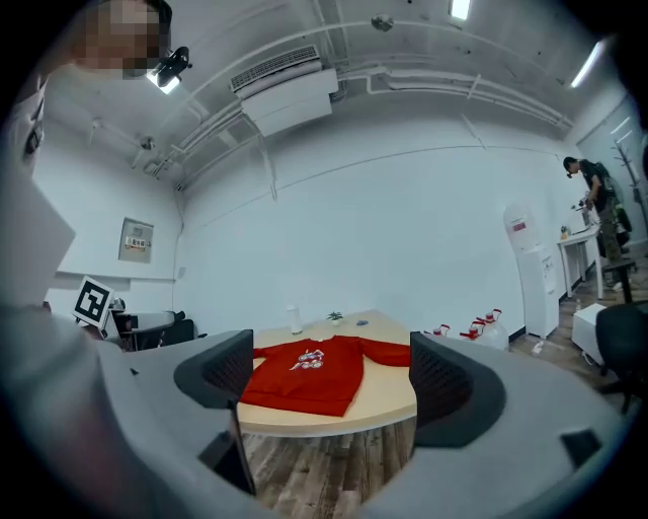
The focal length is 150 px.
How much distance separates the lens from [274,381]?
0.392m

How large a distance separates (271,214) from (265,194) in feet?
0.926

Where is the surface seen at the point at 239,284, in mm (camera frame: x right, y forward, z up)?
(-918, 1517, -267)

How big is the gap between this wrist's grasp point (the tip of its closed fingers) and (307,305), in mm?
1279

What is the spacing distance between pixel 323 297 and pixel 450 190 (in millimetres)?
1564

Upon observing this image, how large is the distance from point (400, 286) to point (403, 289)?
0.035 meters

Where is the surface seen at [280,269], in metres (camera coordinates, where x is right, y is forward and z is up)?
(-0.417, 1.425, -0.091)

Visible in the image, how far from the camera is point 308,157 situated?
4.986 feet

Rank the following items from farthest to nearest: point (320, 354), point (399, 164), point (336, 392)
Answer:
point (399, 164)
point (320, 354)
point (336, 392)

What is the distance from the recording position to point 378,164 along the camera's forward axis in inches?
52.57

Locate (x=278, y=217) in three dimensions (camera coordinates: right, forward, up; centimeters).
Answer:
(-46.7, 149.8, 42.8)

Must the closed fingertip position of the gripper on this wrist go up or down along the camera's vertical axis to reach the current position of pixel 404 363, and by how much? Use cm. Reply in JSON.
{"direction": "down", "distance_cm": 23.8}

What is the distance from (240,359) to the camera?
0.219ft

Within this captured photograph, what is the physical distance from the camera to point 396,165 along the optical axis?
1293mm

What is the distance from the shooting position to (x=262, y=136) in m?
1.604

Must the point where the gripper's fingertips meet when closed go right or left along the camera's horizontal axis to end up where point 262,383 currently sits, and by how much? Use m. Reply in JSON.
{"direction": "left", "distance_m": 0.187}

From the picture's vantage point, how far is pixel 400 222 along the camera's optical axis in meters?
1.230

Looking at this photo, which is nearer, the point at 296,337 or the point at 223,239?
the point at 296,337

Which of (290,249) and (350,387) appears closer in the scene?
(350,387)

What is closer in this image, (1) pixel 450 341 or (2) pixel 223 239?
(1) pixel 450 341

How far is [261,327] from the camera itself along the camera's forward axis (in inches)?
55.25

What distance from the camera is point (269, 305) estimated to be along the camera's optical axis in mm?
1409

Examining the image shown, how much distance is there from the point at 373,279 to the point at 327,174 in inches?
43.44

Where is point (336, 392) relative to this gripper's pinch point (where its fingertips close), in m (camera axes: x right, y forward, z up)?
(0.036, 0.197, -0.271)

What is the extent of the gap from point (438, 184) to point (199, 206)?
300.9cm

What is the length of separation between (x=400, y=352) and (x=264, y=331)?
104.9 centimetres

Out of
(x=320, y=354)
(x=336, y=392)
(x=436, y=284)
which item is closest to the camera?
(x=336, y=392)
